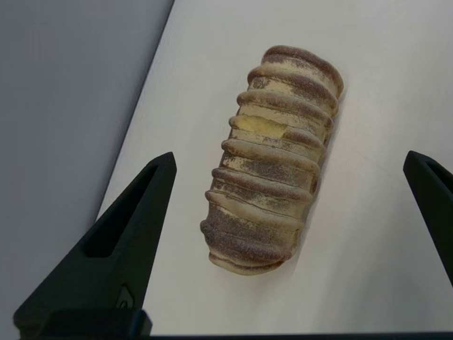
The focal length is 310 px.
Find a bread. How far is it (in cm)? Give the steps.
Position in the image: (259, 195)
Edges: (233, 272), (307, 51)
Apparent size = √((307 − 233)² + (272 − 51)²) = 233 px
Real size ≈ 14.5 cm
Depth = focal length × real size / apparent size = 310 × 14.5 / 233 = 19.3 cm
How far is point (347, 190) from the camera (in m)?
0.209
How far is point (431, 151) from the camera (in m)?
0.196
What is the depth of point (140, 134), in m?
0.269
